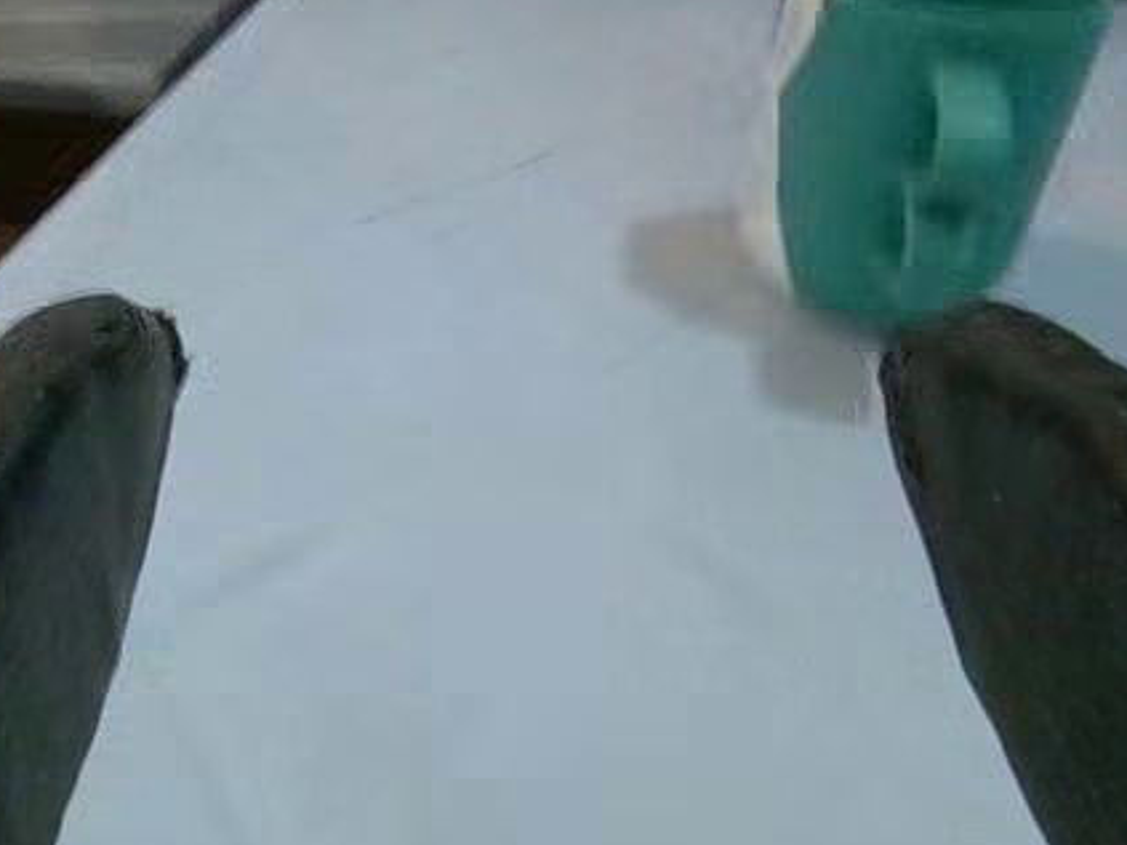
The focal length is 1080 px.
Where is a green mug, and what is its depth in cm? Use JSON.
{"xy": [928, 123], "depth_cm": 25.7}
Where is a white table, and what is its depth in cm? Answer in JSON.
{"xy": [459, 473], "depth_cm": 25.6}
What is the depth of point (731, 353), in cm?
30.0
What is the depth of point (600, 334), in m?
0.31
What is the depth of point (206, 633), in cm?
21.3
